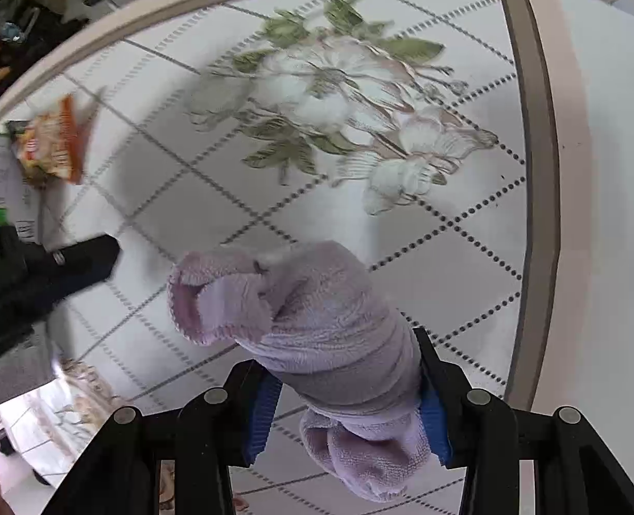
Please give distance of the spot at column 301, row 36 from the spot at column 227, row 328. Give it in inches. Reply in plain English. Roughly 7.3 inches.
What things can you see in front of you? I can see a rolled lilac cloth between black gripper fingers with blue pads, a table surface patterned with flowers and dotted lines, and a shiny orange-red packet.
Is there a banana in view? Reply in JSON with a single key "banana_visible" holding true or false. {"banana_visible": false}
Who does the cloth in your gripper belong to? I can't tell from the photo who owns the cloth.
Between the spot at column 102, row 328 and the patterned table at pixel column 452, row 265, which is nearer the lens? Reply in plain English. Going with the patterned table at pixel column 452, row 265.
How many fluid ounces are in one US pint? 16 US fluid ounces
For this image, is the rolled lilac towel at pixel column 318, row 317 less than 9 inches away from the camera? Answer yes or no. yes
